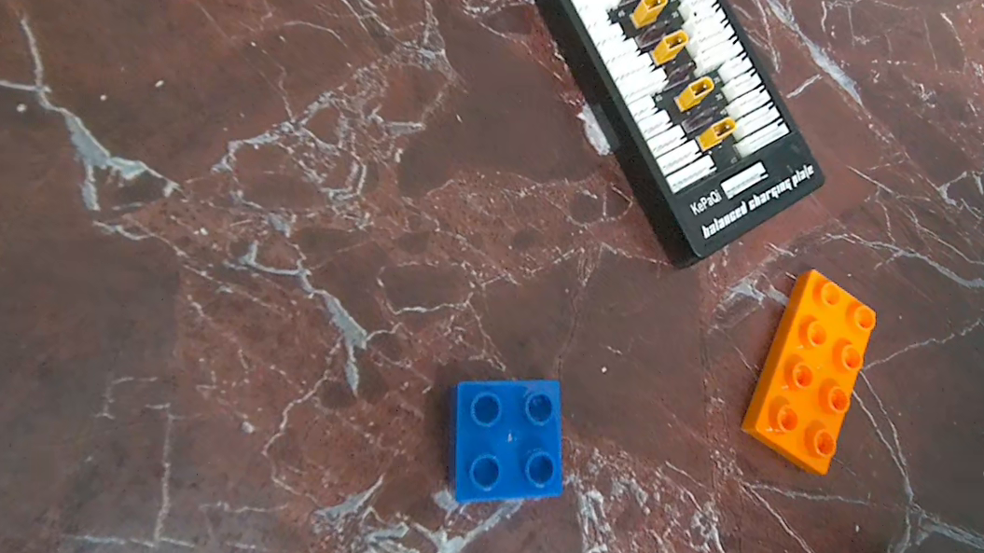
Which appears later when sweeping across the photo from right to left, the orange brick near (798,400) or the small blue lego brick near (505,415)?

The small blue lego brick

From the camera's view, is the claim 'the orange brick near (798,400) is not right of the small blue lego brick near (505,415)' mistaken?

Yes

